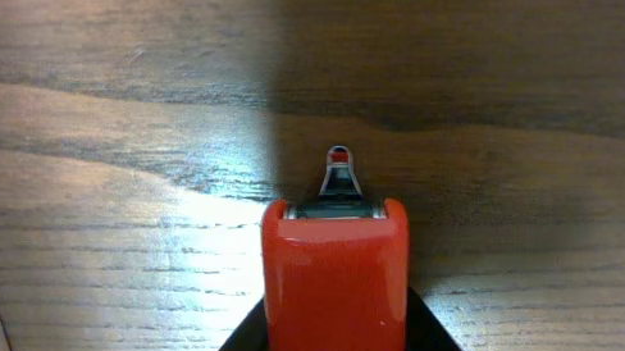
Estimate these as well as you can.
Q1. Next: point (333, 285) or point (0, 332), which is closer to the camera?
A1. Point (333, 285), I think.

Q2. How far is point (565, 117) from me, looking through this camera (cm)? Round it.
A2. Close to 8 centimetres.

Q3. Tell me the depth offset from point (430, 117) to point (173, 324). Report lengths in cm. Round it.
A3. 3 centimetres behind.

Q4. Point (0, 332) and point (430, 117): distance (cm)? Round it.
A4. Straight line: 13 centimetres.

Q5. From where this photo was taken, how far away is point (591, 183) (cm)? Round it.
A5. 8 centimetres from the camera.

